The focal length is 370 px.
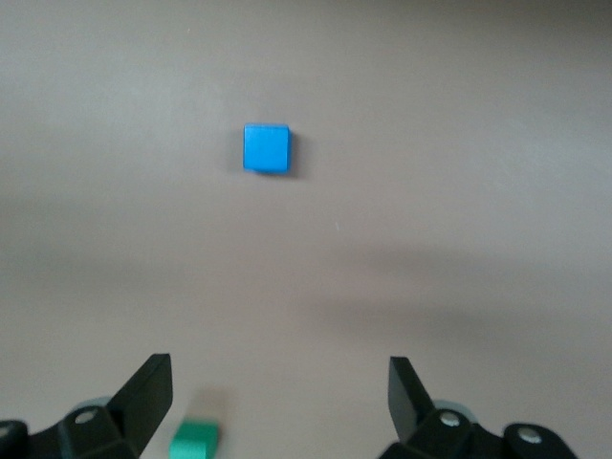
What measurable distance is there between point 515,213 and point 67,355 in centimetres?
61.8

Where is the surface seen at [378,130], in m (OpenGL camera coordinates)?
(0.084, 0.121, -0.444)

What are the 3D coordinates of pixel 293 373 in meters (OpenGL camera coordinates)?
(-0.021, -0.191, -0.496)

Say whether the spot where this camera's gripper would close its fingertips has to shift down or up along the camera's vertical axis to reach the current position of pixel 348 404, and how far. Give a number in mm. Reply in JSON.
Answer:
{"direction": "down", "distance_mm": 176}

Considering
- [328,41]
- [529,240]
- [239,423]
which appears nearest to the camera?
[328,41]

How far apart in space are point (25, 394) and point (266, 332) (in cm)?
35.3

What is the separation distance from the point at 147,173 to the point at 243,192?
0.122 meters

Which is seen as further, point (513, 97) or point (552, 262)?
point (552, 262)

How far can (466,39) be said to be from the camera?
425mm

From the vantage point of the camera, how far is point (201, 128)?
0.450 m

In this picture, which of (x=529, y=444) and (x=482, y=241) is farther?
(x=482, y=241)

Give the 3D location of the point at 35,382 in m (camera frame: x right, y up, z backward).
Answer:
(-0.378, -0.211, -0.509)

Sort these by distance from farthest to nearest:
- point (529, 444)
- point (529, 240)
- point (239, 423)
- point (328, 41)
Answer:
point (239, 423)
point (529, 240)
point (328, 41)
point (529, 444)

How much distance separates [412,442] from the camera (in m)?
0.093

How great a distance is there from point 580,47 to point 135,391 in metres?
0.547

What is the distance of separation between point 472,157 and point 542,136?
0.280 ft

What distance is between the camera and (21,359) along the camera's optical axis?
1.652 ft

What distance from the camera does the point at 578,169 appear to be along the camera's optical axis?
17.49 inches

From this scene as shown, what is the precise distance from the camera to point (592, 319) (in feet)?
1.552

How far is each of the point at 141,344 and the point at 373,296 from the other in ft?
1.041

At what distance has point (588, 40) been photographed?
422mm

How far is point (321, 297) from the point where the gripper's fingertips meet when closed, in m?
0.317

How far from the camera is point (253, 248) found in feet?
1.545

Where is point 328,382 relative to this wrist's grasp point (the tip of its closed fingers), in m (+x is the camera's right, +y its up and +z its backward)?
(0.038, -0.145, -0.333)

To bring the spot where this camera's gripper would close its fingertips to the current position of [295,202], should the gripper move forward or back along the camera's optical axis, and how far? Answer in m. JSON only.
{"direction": "forward", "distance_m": 0.297}

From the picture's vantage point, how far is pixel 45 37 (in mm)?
437

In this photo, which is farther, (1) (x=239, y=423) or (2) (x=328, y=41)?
(1) (x=239, y=423)
